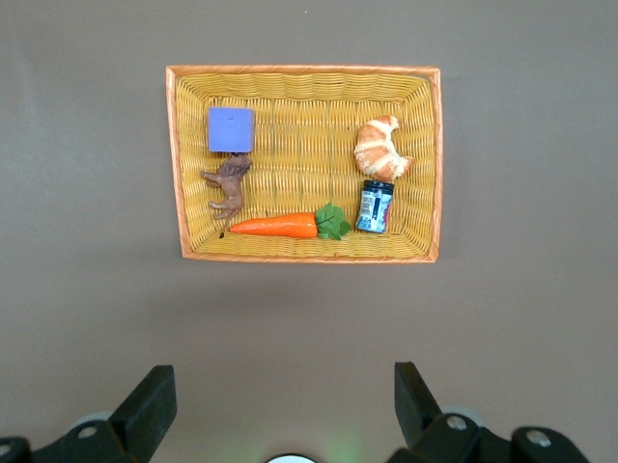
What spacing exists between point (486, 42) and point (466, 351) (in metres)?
0.508

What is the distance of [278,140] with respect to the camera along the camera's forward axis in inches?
23.60

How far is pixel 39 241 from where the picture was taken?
63.3 cm

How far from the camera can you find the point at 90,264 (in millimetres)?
637

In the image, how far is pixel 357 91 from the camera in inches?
22.00

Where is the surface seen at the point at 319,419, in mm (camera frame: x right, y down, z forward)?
(14, 337, 672)

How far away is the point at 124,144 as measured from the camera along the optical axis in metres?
0.607

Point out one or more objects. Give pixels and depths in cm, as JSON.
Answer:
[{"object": "orange tray", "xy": [434, 163], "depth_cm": 54.9}]

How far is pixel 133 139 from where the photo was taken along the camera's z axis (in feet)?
1.985

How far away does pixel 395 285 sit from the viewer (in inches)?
24.95

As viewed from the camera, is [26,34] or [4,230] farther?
[4,230]

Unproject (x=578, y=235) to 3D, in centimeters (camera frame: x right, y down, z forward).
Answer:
(44.5, 0.5, 61.5)

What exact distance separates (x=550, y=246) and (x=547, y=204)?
71 mm

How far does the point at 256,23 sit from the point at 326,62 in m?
0.124

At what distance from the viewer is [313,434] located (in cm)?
67.7

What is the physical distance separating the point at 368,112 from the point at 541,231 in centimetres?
34.8
